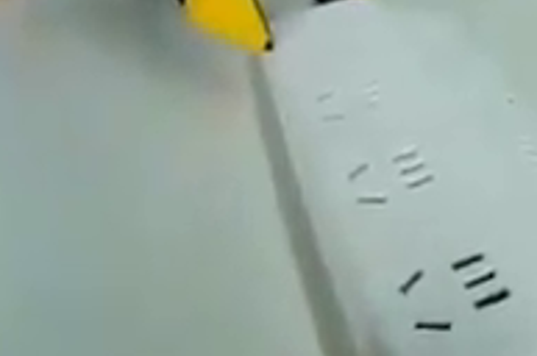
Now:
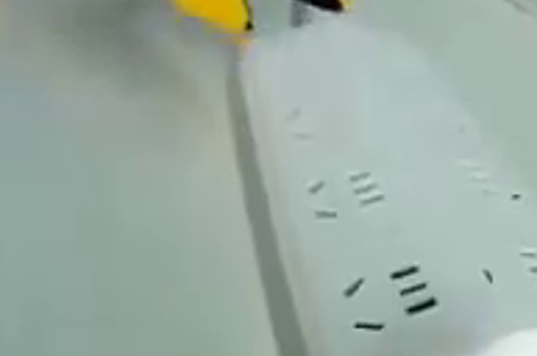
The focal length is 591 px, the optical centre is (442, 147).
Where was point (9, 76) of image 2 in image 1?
[22, 74]
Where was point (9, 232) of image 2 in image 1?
[20, 233]
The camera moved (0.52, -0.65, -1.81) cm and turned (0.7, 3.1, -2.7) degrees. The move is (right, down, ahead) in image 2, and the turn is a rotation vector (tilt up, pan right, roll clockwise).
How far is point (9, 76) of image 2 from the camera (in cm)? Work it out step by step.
In image 1: (22, 74)
Lens distortion: too large to triangulate
Estimated depth ≈ 24.3 cm
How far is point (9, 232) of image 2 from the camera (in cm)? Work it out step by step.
In image 1: (20, 233)
Lens distortion: too large to triangulate
Estimated depth ≈ 16.7 cm
